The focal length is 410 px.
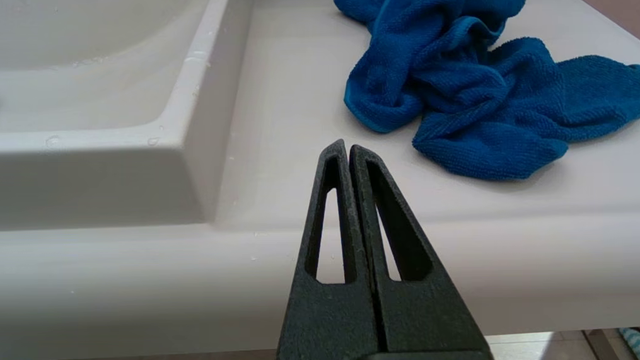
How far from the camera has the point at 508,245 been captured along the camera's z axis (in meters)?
0.207

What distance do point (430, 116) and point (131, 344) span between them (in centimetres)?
21.9

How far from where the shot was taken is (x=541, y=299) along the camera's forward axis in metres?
0.213

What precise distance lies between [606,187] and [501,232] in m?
0.081

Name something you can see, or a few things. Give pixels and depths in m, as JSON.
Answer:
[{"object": "towel", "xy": [478, 82], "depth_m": 0.253}]

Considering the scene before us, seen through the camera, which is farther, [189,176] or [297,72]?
[297,72]

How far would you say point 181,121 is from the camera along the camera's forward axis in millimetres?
204

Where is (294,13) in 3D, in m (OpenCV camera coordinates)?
(-0.027, -0.179, 0.433)

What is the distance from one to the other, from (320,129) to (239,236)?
10.8cm

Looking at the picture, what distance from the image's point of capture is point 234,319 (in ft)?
0.677

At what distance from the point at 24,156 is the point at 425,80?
8.91 inches

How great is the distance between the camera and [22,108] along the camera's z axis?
426mm

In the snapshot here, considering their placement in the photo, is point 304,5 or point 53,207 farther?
point 304,5

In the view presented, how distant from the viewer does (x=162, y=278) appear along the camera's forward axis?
200 millimetres

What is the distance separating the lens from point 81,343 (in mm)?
211

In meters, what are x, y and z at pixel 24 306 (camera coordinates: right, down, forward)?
(-0.143, 0.061, 0.196)

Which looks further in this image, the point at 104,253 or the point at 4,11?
the point at 4,11

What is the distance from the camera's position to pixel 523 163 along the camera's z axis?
22.6 centimetres
